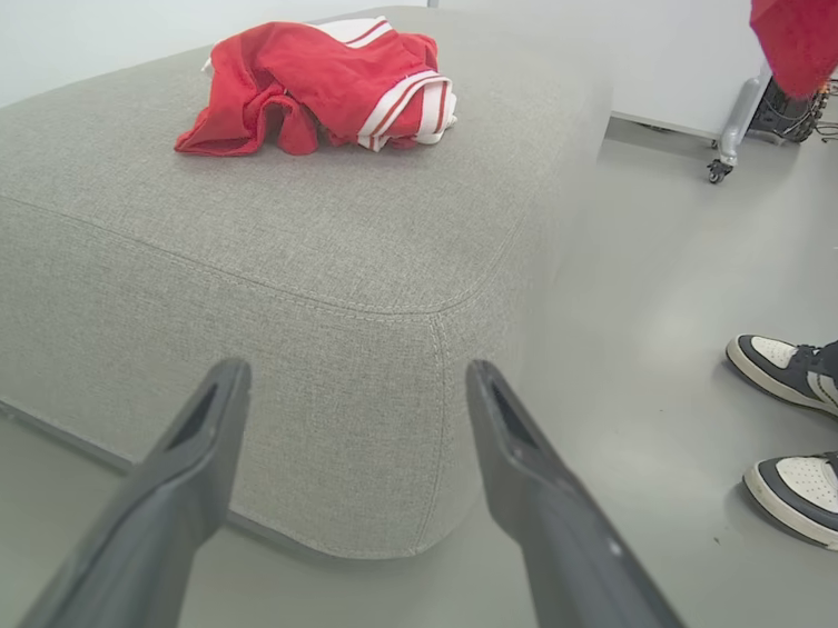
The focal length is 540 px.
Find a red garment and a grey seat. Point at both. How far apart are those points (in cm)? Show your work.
Red garment: at (317, 85), depth: about 38.8 cm
Grey seat: at (262, 232), depth: about 36.3 cm
Gap in the image plane: about 12.0 cm
Depth gap = 38.8 - 36.3 = 2.5 cm
Total distance = sqrt(gap in the image plane^2 + depth gap^2) = sqrt(12.0^2 + 2.5^2) = 12.3 cm
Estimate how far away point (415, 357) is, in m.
0.34
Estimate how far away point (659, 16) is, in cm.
146.3
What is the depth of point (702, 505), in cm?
63.6
